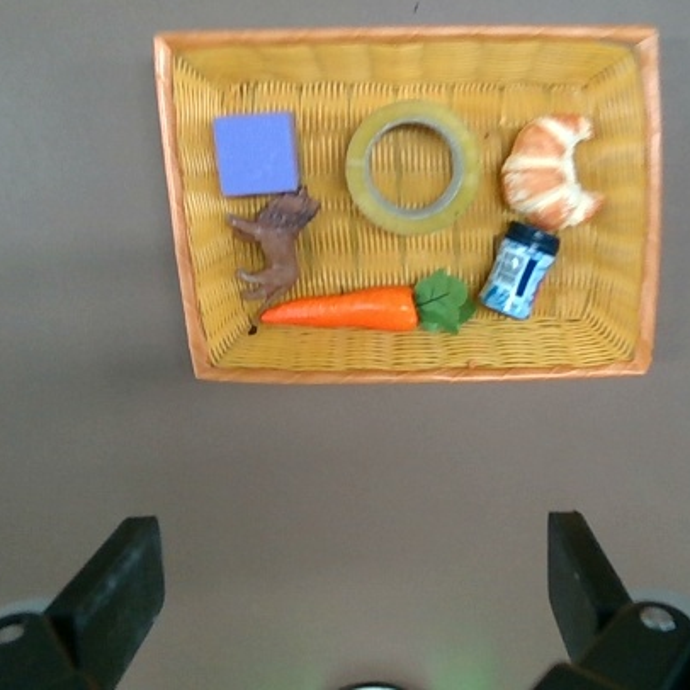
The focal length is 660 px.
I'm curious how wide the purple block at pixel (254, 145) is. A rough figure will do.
It's about 62 millimetres across.
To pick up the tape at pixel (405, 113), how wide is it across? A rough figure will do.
Looks like 114 millimetres.
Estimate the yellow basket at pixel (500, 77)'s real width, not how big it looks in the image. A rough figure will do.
392 millimetres
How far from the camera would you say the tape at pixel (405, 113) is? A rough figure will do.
Its depth is about 553 millimetres.
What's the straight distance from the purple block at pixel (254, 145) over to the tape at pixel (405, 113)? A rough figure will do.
They're about 130 millimetres apart.
